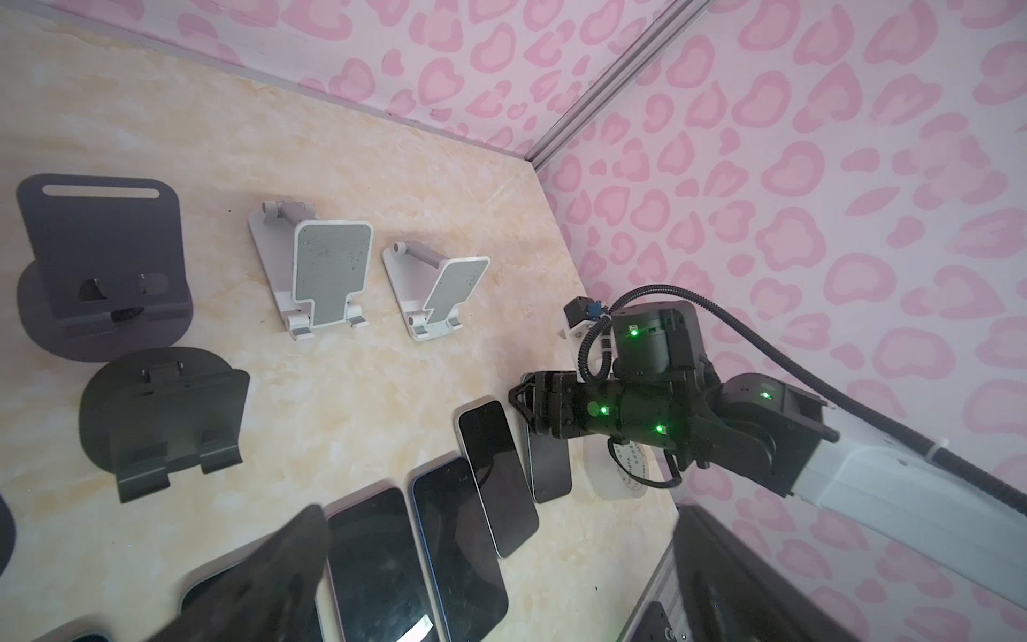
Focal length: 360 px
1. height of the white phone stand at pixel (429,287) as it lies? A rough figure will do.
Roughly 10 cm.
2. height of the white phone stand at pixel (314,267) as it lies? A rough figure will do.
Roughly 9 cm.
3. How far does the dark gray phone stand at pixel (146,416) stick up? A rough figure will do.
Roughly 10 cm.
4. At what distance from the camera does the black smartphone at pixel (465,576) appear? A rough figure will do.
Roughly 34 cm.
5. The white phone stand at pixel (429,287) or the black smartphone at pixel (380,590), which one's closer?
The black smartphone.
